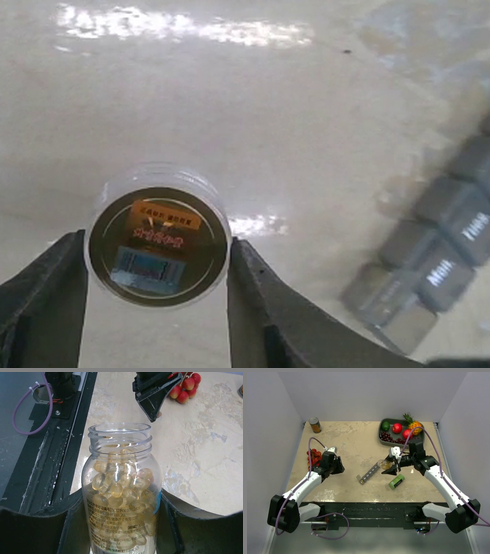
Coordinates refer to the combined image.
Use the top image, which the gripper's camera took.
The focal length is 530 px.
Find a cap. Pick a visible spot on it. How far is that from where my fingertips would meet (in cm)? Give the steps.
Where the fingertips would meet: at (156, 246), depth ≈ 14.8 cm
Cap: at (157, 250), depth ≈ 13.9 cm
Forward = object depth − fingertip depth = 13.9 − 14.8 = -0.9 cm
Right of the fingertips ≈ 0.1 cm
Down from the fingertips ≈ -0.1 cm
Distance = √(forward² + right² + down²) = √((-0.9)² + 0.1² + (-0.1)²) = 0.9 cm
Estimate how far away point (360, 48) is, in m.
0.24
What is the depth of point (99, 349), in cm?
10.4
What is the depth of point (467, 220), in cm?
24.9
